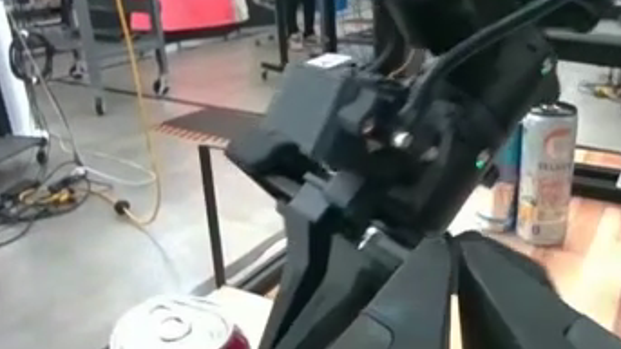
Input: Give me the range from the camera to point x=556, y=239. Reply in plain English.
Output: Roughly 24.7 inches from the viewpoint.
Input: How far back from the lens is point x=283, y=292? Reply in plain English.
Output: The depth is 10.8 inches.
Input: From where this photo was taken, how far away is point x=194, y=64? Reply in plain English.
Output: The camera is 214.0 inches from point x=194, y=64.
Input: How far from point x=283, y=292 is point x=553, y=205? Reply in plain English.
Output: 17.3 inches or so.
